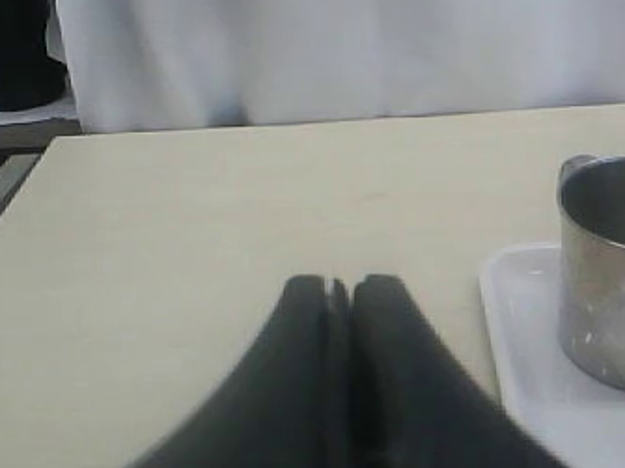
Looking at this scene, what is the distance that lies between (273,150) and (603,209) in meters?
0.307

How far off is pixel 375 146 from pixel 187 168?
14.4cm

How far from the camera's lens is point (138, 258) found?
23.14 inches

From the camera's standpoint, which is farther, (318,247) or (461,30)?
(461,30)

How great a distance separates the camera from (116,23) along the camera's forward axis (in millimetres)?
705

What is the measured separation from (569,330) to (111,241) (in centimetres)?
30.4

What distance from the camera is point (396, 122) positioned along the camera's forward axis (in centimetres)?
73.2

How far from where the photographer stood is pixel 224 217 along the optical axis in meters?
0.624

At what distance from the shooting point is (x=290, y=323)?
0.100 m

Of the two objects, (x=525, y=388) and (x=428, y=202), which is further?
(x=428, y=202)

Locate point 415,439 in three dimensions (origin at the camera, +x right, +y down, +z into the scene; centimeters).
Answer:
(0.9, 1.7, 7.8)

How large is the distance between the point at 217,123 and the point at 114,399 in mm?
329

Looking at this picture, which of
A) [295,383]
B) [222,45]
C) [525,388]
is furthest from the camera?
[222,45]

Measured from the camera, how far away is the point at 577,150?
0.655 meters

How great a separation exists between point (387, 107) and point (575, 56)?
153 millimetres

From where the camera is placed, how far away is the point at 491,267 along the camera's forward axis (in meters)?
0.522

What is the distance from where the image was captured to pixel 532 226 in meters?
0.571

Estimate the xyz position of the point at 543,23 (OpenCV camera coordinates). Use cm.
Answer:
(17.7, -16.0, 68.2)

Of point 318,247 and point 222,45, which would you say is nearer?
point 318,247

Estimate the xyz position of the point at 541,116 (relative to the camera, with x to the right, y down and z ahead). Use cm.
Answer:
(18.1, -9.2, 71.1)

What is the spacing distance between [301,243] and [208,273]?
2.42 inches

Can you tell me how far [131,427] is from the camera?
0.454 meters

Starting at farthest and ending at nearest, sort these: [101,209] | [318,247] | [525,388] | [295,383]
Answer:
1. [101,209]
2. [318,247]
3. [525,388]
4. [295,383]
